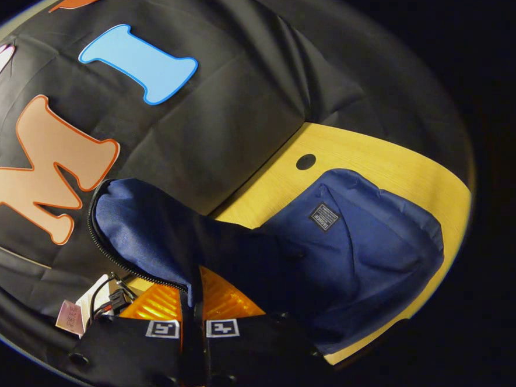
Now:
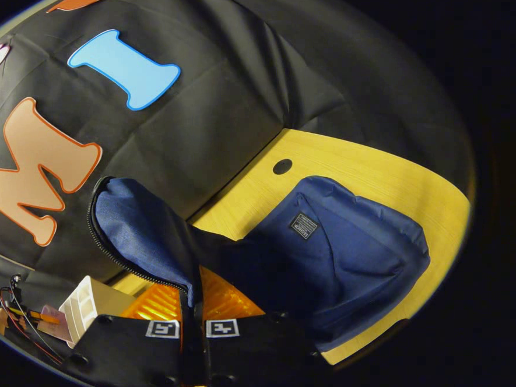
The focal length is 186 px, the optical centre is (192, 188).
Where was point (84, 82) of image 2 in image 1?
[97, 78]
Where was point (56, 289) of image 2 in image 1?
[73, 287]
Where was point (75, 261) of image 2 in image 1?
[93, 259]
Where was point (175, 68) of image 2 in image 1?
[192, 61]
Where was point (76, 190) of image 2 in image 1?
[93, 187]
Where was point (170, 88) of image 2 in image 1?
[188, 82]
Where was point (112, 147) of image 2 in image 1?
[130, 143]
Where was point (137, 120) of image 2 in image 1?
[156, 115]
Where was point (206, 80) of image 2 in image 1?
[224, 73]
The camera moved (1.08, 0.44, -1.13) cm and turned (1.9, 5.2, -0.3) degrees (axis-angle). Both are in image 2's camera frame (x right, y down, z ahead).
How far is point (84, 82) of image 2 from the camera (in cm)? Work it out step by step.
Match in image 1: (97, 78)
Lens distortion: too large to triangulate
Estimated depth ≈ 32.4 cm
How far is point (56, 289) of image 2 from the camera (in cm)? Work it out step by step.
Match in image 1: (73, 287)
Lens distortion: too large to triangulate
Estimated depth ≈ 45.7 cm
